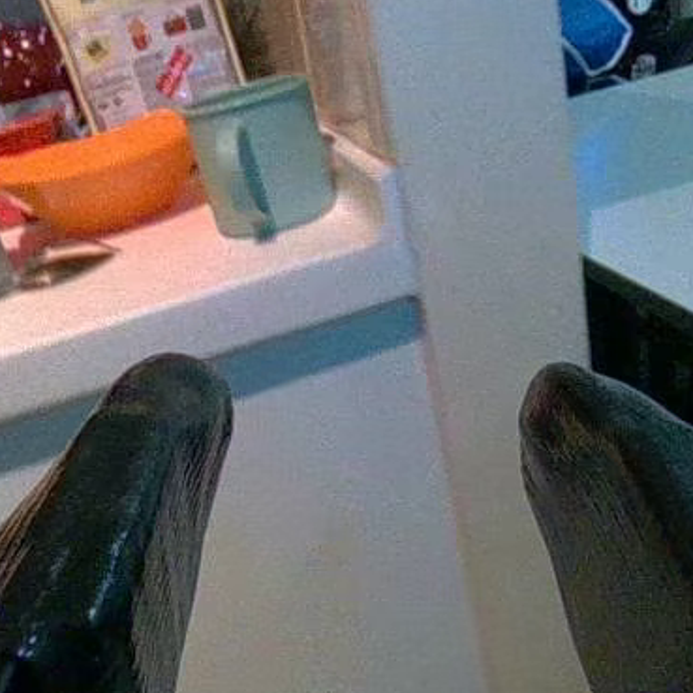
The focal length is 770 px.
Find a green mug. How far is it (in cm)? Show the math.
Location: (254, 132)
Edges: (201, 177), (323, 141)
Span in pixels = √((323 - 201)² + (177 - 141)²) = 127 px
True span ≈ 7.6 cm
Distance = focal length · true span / span in pixels = 770 · 7.6 / 127 = 46.1 cm
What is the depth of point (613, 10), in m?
1.012
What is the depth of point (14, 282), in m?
0.498
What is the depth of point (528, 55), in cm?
38.1
